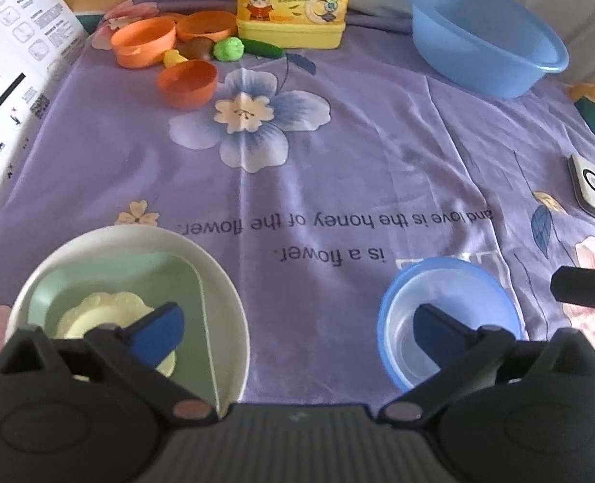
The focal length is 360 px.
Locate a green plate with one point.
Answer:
(139, 276)

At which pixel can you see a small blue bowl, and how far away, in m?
[449, 281], 0.233 m

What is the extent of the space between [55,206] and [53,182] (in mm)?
34

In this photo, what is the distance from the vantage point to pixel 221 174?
0.31 metres

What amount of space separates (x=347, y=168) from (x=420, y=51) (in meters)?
0.27

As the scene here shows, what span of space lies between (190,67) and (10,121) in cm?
25.2

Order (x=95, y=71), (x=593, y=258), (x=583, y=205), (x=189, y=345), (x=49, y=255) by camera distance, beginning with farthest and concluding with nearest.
(x=95, y=71)
(x=583, y=205)
(x=593, y=258)
(x=49, y=255)
(x=189, y=345)

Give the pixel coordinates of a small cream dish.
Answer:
(100,315)

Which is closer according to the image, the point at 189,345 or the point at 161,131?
the point at 189,345

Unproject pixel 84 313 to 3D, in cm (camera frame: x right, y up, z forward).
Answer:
(-15.2, -5.4, 22.3)

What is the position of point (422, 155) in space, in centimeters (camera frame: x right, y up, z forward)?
(12.9, 8.7, 34.7)

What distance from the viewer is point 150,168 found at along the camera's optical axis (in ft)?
1.02

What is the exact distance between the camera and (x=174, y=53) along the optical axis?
392 millimetres

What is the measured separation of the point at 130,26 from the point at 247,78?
0.695 ft

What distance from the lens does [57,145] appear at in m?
0.32

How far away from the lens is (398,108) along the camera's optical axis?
38.7cm

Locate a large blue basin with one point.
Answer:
(482, 35)

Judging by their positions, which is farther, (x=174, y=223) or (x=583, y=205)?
(x=583, y=205)

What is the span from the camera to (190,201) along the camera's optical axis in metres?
0.29

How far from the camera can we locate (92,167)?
1.012 ft

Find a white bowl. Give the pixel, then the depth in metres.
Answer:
(226, 296), 0.231 metres

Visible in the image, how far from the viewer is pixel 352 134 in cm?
35.5
